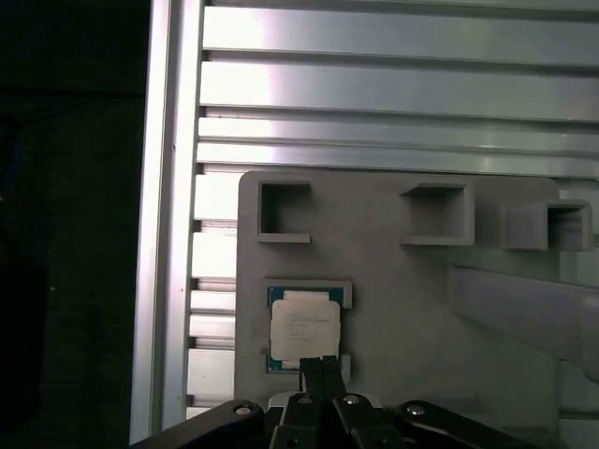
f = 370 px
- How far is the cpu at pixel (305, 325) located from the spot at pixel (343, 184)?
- approximately 96 millimeters
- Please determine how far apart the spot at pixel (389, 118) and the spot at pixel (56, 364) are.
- approximately 1225 millimeters
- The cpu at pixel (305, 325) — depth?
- approximately 232 millimeters
